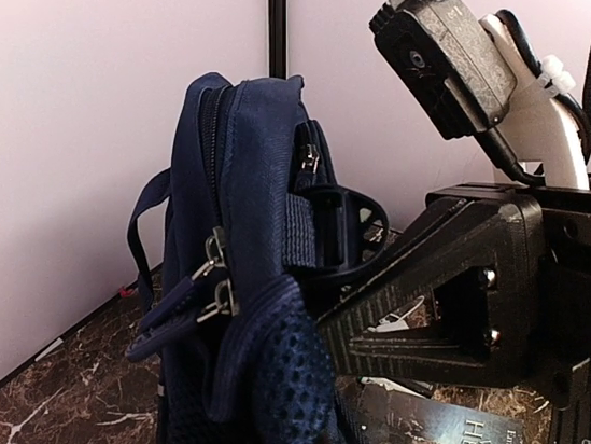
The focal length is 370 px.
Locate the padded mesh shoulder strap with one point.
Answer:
(279,384)

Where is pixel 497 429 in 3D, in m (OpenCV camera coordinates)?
(0.246, 0.247, 0.350)

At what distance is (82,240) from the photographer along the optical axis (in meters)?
0.525

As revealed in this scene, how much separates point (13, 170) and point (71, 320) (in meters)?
0.279

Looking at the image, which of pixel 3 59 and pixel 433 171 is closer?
pixel 3 59

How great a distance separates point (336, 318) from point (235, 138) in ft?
0.227

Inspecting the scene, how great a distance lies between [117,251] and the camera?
1.959 feet

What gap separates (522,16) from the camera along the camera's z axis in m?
0.512

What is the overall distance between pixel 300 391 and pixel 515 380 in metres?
0.069

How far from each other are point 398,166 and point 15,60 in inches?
29.22

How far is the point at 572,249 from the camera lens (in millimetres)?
81

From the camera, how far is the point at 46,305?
48.7 centimetres

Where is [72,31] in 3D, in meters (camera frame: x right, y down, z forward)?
(-0.308, -0.267, 0.402)

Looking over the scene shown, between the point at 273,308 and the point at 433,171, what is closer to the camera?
the point at 273,308

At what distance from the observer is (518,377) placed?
0.090 meters

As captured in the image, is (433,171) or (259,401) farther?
(433,171)

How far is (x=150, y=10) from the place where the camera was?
0.498 meters

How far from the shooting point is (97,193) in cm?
52.8
